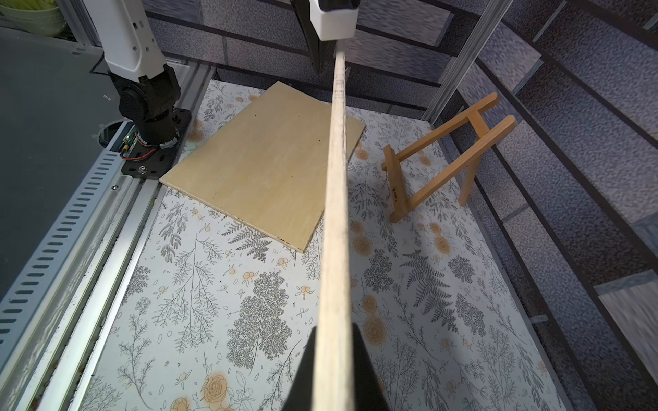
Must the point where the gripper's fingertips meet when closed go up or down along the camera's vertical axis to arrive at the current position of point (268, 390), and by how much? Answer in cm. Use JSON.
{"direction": "down", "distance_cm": 18.0}

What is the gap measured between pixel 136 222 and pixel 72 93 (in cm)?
35.7

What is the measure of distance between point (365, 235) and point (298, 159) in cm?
22.7

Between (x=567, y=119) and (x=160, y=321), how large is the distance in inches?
31.28

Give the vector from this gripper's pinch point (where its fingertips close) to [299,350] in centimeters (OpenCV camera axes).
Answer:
(-4.9, 15.0, 24.8)

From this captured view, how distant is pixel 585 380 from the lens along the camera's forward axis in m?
0.410

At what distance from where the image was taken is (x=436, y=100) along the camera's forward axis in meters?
0.812

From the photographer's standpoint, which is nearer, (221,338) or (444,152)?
(221,338)

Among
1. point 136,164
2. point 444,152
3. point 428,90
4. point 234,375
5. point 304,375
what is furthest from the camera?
point 428,90

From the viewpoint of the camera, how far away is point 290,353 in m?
0.339

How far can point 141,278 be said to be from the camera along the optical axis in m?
0.342

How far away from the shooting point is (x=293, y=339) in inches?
13.77

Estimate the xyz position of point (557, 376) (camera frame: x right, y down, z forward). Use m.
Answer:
(0.438, 0.309, 0.447)

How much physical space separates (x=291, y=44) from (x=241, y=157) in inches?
14.33

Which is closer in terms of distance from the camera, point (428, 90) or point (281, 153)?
point (281, 153)

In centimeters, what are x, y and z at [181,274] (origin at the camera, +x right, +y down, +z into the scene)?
(-23.6, 9.8, 35.8)

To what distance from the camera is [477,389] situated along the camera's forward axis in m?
0.377

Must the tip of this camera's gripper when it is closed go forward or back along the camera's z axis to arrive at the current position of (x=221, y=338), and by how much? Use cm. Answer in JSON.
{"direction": "forward", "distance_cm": 23.2}

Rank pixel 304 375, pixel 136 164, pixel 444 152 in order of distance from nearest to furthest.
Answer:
1. pixel 304 375
2. pixel 136 164
3. pixel 444 152

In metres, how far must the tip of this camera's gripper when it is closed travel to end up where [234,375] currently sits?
0.299

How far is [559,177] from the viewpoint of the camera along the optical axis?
47.1cm

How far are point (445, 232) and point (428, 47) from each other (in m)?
0.517

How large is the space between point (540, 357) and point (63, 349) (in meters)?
0.750

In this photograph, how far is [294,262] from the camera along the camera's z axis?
1.361 ft

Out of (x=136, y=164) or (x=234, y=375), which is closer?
(x=234, y=375)

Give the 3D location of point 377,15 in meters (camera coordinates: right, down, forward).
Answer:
(0.121, -0.474, 0.611)

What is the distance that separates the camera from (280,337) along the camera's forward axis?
0.347m
